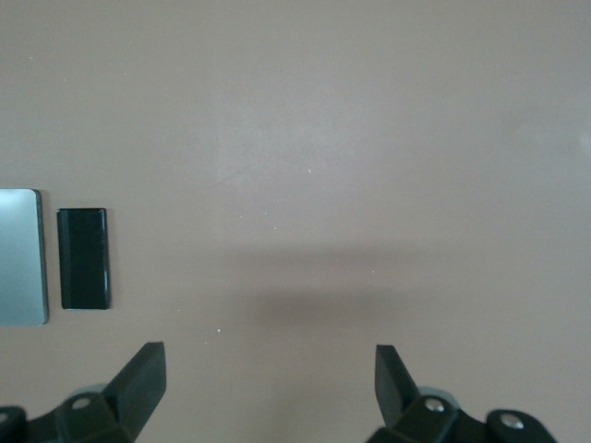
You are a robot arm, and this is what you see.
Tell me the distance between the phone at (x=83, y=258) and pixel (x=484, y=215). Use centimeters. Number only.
61.6
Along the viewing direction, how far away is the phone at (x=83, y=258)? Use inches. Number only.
21.4
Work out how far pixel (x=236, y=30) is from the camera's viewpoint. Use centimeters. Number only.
51.8
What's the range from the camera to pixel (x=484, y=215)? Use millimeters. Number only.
542
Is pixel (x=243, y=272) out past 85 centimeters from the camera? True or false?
false
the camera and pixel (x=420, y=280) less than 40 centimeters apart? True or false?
false
